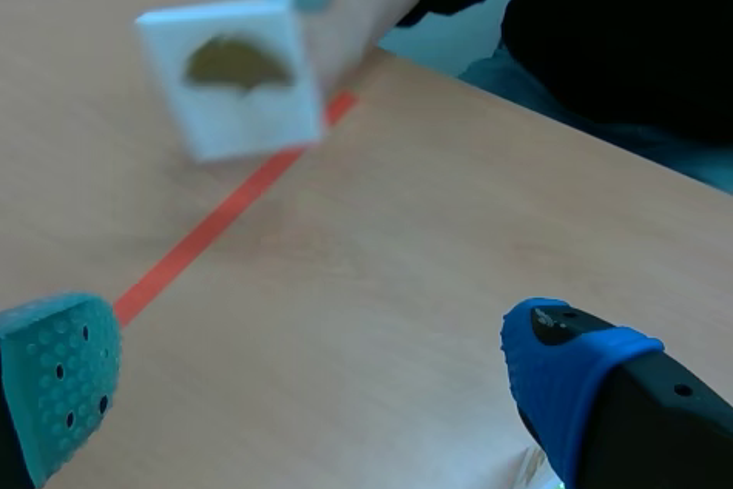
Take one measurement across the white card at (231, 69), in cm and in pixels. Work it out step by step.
True span ≈ 10.2 cm
Opposite edges: (217, 3), (249, 154)
Apparent span = √((249 - 217)² + (154 - 3)²) = 154 px
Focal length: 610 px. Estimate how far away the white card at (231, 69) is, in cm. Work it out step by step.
Depth = focal length · true span / apparent span = 610 · 10.2 / 154 = 40.4 cm
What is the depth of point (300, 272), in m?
0.47
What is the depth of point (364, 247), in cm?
48.7
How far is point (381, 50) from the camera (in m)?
0.65
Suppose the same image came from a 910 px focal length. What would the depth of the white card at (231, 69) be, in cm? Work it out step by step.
Depth = focal length · true span / apparent span = 910 · 10.2 / 154 = 60.3 cm
